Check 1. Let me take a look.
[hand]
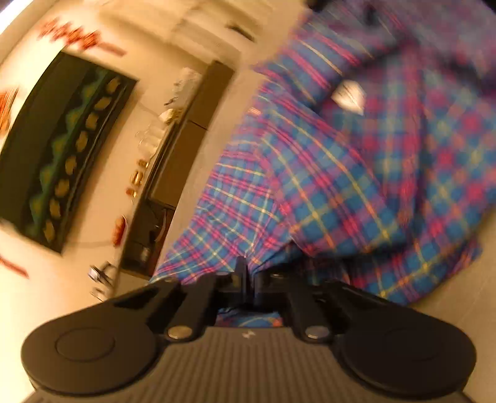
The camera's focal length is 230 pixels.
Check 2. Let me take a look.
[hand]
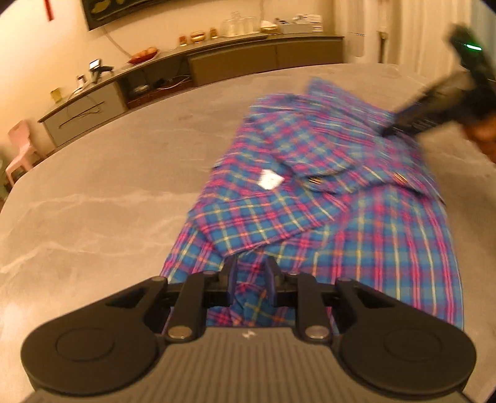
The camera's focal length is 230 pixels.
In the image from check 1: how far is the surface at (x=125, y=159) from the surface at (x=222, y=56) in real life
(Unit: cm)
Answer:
Around 115 centimeters.
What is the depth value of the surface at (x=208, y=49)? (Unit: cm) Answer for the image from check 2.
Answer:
Around 121 centimeters.
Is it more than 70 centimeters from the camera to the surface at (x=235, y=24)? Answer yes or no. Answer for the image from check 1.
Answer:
Yes.
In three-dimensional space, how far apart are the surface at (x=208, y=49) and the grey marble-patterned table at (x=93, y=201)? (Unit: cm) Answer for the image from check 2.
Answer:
Around 142 centimeters.
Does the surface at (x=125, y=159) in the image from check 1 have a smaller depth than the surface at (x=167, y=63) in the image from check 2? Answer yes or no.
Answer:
No.
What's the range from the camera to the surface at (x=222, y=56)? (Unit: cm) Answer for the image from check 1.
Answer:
Around 162 centimeters.
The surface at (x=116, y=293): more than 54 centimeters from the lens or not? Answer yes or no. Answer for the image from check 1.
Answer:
Yes.
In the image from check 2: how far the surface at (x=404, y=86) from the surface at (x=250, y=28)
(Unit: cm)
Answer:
Around 145 centimeters.
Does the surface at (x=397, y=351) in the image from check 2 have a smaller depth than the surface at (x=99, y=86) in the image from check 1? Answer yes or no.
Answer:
Yes.
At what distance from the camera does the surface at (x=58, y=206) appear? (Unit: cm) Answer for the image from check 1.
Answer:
Around 118 centimeters.
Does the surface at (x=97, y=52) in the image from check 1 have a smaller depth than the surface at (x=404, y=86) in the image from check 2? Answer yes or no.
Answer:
No.
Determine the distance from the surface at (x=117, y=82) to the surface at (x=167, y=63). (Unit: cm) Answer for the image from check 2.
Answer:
Around 39 centimeters.
